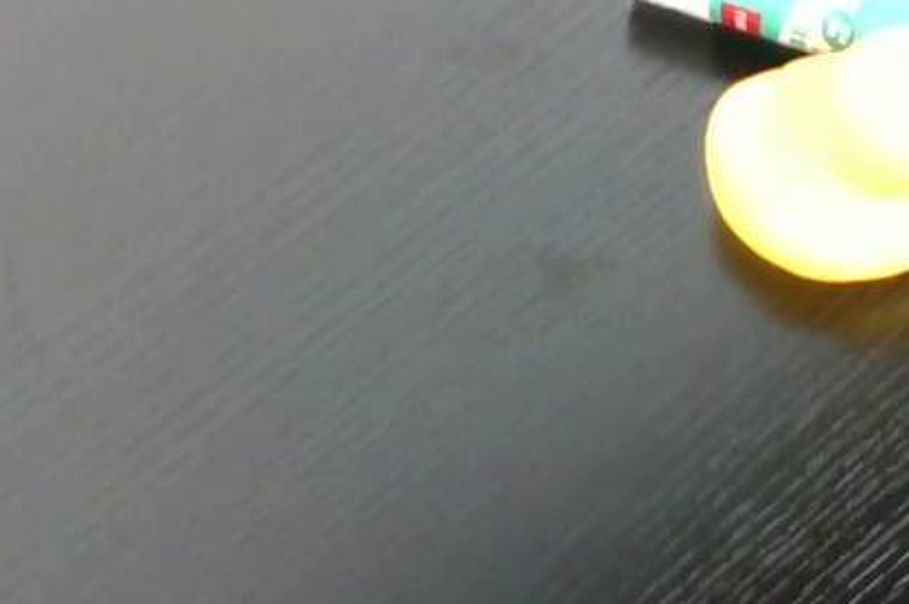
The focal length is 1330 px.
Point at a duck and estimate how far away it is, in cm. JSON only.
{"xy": [846, 156], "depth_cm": 22.2}
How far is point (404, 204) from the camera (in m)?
0.267
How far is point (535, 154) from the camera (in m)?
0.268
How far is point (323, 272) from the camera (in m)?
0.263
